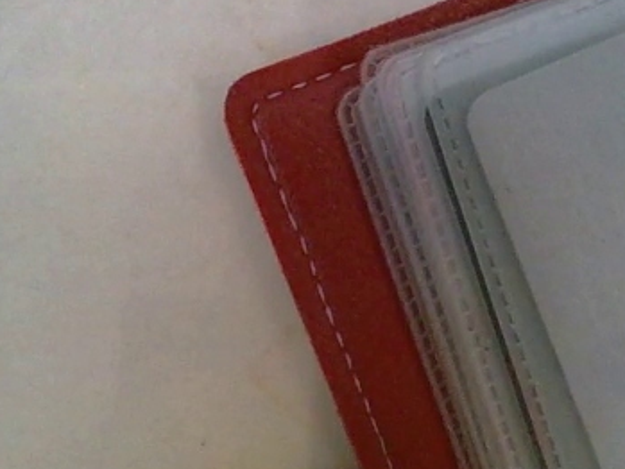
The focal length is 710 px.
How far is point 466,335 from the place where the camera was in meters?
0.073

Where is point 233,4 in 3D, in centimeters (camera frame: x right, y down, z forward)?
(-0.9, -2.6, 8.1)

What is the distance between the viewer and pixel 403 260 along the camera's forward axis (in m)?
0.076

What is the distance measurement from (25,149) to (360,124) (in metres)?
0.040

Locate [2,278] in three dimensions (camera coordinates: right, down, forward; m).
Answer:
(-0.038, 0.005, 0.086)

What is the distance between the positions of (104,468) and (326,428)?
0.029m

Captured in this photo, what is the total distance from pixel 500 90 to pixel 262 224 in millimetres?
32

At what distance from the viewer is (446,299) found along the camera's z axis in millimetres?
73

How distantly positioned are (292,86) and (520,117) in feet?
0.081

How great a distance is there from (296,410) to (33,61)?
0.053 meters

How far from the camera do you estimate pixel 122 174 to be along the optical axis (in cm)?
8.4

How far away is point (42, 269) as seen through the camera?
0.086 m

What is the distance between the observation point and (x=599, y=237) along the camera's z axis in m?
0.070

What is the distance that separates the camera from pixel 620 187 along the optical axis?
70 mm

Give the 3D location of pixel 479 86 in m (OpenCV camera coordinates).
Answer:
(0.017, -0.015, 0.070)

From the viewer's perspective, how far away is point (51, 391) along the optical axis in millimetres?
88

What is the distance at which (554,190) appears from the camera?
2.74 inches

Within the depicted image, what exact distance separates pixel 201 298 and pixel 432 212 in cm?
3.1
